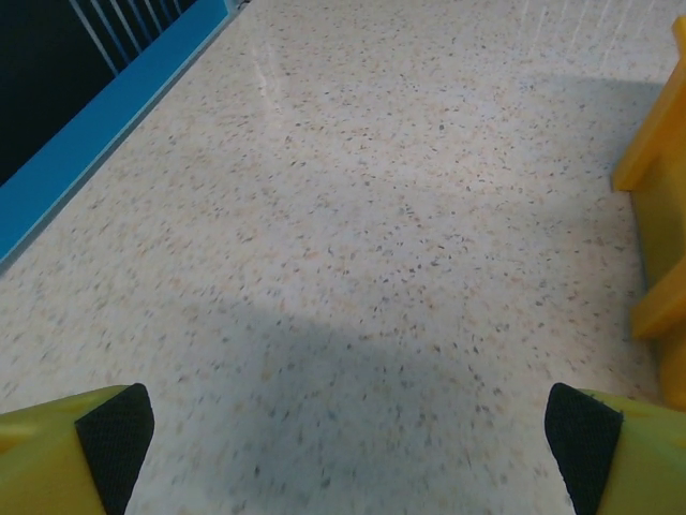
Next: point x=642, y=336 or point x=400, y=73, which is closer to the camera?
Point x=642, y=336
Give me the depth of point x=537, y=402. No need to be exact.
17 cm
Could you tell me how far apart point x=27, y=319 and point x=609, y=146 really are? No need to be exact.
35 cm
Estimate how far from the lens point x=27, y=319 is. No need to be exact.
22 cm
Give me the range from the camera to point x=253, y=408. No need to be exact.
18 cm
From where the camera stands, is point x=295, y=290 or point x=609, y=146 closer?
Point x=295, y=290
